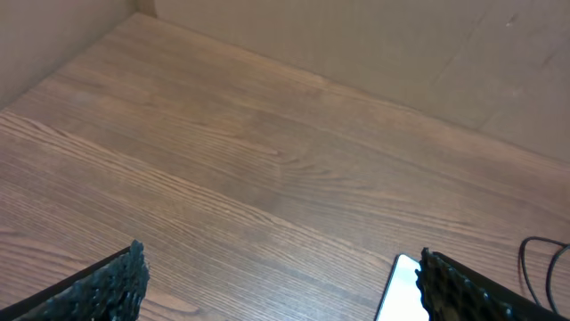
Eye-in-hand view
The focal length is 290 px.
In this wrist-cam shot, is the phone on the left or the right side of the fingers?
right
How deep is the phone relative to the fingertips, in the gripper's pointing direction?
209 millimetres
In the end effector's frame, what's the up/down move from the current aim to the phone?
down by 293 millimetres
